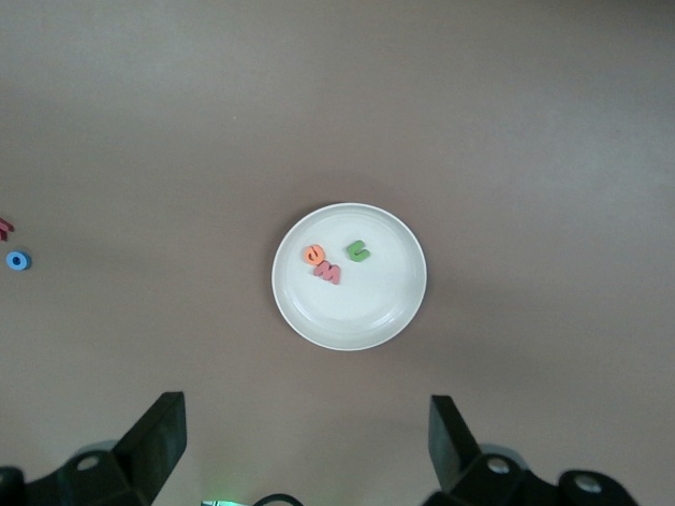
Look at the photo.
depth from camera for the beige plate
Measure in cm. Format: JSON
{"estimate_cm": 56.2}
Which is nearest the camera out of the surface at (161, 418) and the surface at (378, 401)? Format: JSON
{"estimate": "surface at (161, 418)"}
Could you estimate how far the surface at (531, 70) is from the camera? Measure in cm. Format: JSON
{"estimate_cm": 50.0}
